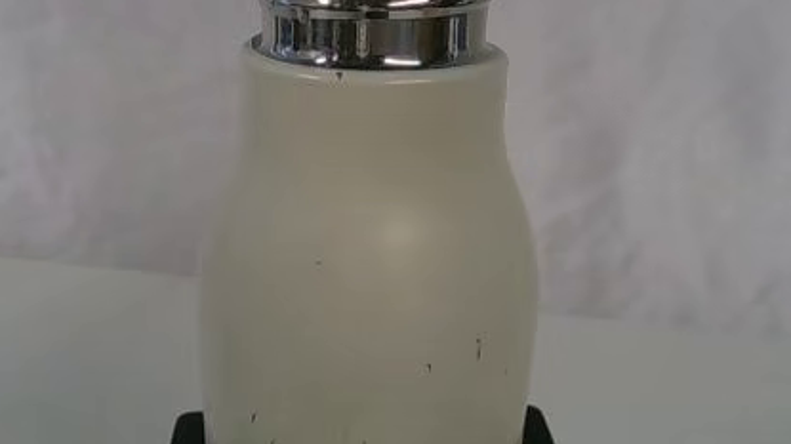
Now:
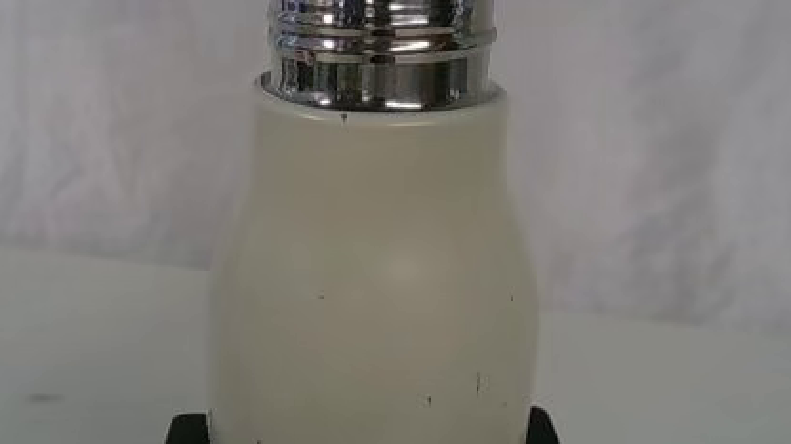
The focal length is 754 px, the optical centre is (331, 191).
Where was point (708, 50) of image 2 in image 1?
[614, 55]
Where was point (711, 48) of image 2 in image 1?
[618, 53]
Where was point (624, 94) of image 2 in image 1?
[536, 96]
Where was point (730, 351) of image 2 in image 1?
[633, 343]
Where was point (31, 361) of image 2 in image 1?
out of view
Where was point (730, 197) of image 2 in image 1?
[637, 195]
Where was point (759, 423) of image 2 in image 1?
[654, 412]
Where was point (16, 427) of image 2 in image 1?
out of view
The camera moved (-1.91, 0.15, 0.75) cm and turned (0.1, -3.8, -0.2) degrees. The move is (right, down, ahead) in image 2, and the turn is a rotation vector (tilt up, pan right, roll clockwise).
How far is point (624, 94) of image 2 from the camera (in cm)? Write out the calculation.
Match in image 1: (536, 96)
Lens distortion: small
Corrected for the turn = (536, 96) rotated by (-0.1, 3.8, 0.2) degrees = (591, 96)
Disparity in x = 591 − 624 = -33 px
Pixels from centre = 591 − 331 = 260 px
Depth = (focal length × move right − pixels from centre × move ahead) / disparity = (754 × (-1.91) − 260 × 0.75) / (-33) = (-1440.14 − 195) / (-33) = -1635.14 / (-33) = 49.5 cm
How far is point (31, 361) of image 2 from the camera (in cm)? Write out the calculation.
Match in image 1: out of view, so can't triangulate
Estimated depth ≈ 41.8 cm
